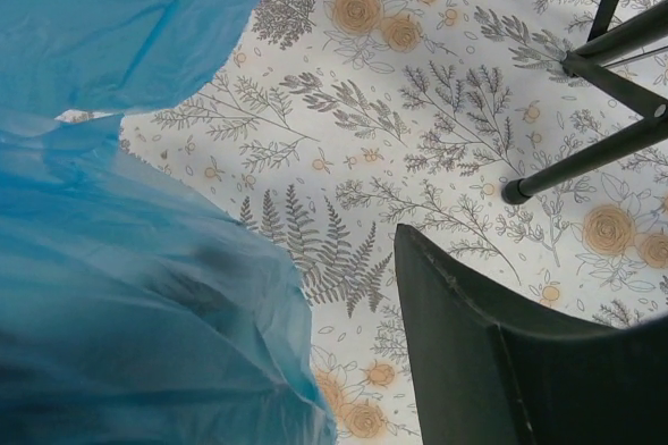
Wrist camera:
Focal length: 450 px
<question>Relative to the photo, should the tripod at (x=662, y=120) be pushed down or up so it arrives at the small blue wad at (x=177, y=351)?</question>
<answer>Down</answer>
<question>in this photo, which way does the tripod at (x=662, y=120) have to slide to end up at the small blue wad at (x=177, y=351): right or left?</question>
<answer>Left</answer>
<question>The small blue wad at (x=177, y=351) is fixed in place. Closer to the camera or farther from it: which way does the tripod at (x=662, y=120) have to go to reach it?</question>
<answer>Closer</answer>
